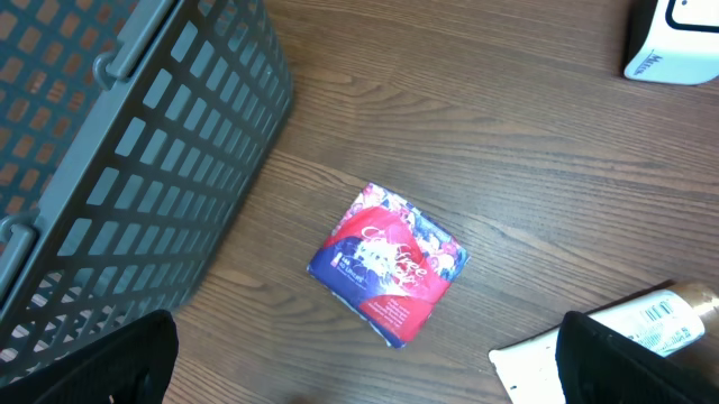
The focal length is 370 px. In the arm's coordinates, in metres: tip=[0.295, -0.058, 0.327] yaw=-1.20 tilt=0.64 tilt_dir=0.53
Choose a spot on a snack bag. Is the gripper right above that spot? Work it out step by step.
Snack bag: at (388, 263)
Where the gripper would land: (390, 283)
Offset right in the image ≈ -0.003 m
Offset up in the image ≈ 0.020 m
Image right, in the arm's axes = (cos(yaw), sin(yaw)) = (cos(-1.20), sin(-1.20)) = (0.362, -0.932)
Image up, in the arm's axes = (-sin(yaw), cos(yaw)) = (0.932, 0.362)
Move = offset right · image right + offset up · image up = -0.003 · (0.362, -0.932) + 0.020 · (0.932, 0.362) = (0.018, 0.010) m
New position = tip + move = (0.295, -0.058) + (0.018, 0.010) = (0.313, -0.048) m
Length of the move = √(0.018² + 0.010²) = 0.021 m
Lined up (within 0.02 m)? 0.021 ≥ 0.02, so no
